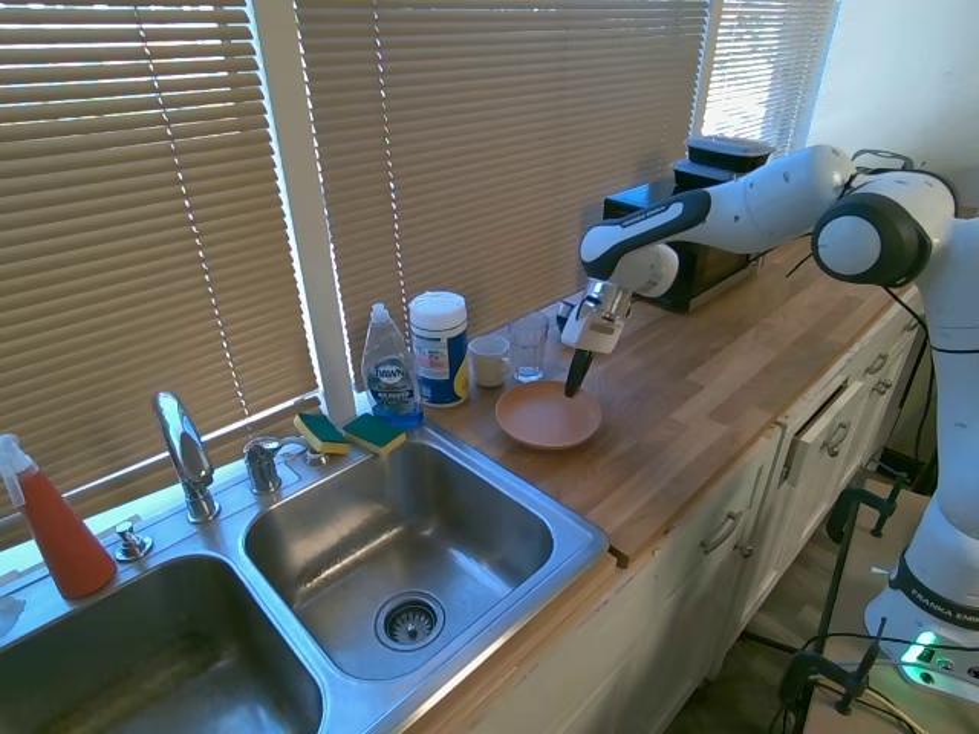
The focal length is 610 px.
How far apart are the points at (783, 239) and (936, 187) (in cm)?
17.5
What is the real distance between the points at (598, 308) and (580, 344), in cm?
8.1
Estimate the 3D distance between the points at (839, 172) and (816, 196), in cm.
3.6
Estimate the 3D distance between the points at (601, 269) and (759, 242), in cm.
24.4
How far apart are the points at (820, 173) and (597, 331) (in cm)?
47.7
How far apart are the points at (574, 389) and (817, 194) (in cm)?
55.0
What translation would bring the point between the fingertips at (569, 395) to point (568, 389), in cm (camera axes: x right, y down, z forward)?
-0.4, -1.2, -0.8
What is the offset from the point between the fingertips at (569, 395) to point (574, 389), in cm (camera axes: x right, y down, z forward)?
0.7, -1.3, -1.5
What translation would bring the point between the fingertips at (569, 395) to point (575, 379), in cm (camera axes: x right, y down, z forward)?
0.9, -3.0, -2.0
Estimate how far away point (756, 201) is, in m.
0.818
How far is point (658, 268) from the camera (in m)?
1.032
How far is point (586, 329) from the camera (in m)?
1.104
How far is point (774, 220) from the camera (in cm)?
81.1
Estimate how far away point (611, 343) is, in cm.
123.0
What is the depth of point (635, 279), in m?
1.030
